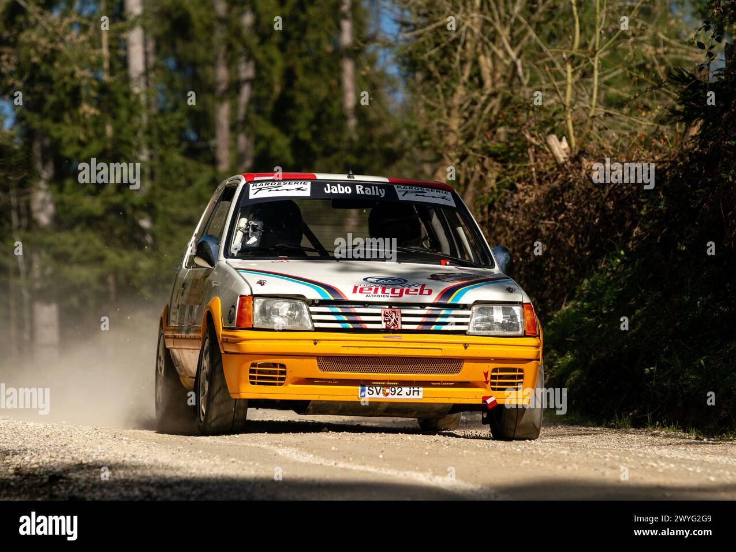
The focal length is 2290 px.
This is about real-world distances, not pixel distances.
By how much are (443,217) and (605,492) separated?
8059 mm

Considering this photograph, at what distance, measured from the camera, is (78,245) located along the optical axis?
229ft

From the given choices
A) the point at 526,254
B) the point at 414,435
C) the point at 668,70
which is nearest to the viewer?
the point at 414,435

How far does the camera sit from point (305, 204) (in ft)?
62.3

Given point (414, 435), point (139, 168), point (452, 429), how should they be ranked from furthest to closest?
1. point (139, 168)
2. point (452, 429)
3. point (414, 435)

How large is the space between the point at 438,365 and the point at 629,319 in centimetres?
887

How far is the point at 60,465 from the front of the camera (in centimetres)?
1288

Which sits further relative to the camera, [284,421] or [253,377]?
[284,421]

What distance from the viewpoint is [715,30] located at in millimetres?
21332

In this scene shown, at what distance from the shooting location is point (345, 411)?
1557cm

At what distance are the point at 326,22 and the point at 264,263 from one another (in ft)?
207

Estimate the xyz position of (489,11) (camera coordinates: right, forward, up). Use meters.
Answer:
(2.15, 40.50, 4.66)

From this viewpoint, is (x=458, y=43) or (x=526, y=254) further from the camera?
(x=458, y=43)

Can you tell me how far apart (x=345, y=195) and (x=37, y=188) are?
163 ft

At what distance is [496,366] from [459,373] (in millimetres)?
292

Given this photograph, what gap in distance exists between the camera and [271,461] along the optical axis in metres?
13.0

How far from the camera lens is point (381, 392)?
15305 millimetres

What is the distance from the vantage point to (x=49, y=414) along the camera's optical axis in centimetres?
2912

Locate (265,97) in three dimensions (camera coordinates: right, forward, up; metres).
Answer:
(-3.56, 79.93, 6.23)

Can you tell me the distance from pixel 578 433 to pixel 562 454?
6.42 meters

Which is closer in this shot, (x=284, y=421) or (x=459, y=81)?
(x=284, y=421)

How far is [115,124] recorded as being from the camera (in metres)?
69.9

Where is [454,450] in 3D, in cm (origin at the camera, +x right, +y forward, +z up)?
(53, 1407, -107)
